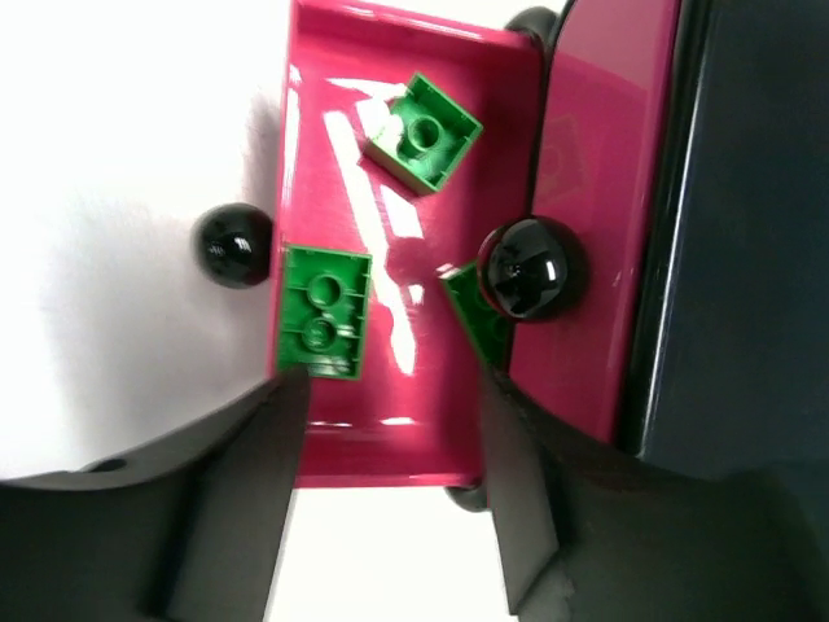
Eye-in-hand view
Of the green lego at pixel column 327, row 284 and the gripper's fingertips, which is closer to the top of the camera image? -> the green lego at pixel column 327, row 284
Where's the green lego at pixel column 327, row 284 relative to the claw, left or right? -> left
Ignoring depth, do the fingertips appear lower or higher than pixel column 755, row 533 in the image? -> higher
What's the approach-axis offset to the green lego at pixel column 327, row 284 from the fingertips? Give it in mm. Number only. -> 48
